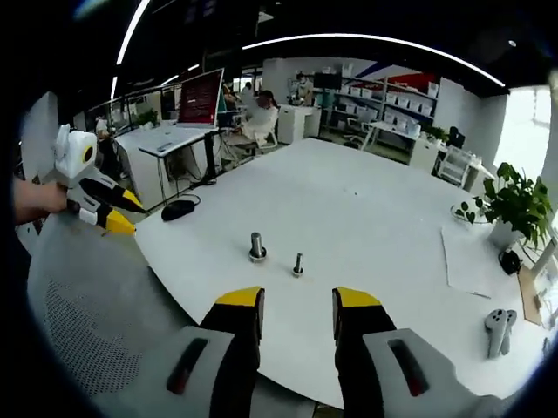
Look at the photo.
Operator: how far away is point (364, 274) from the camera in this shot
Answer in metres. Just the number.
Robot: 0.340
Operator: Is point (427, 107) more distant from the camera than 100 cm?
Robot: yes
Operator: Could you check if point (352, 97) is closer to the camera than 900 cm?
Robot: yes
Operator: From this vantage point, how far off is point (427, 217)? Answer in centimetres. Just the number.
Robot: 51.8
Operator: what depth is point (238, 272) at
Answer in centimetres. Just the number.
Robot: 33.6
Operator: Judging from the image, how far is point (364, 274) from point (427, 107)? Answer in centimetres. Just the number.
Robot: 579.9
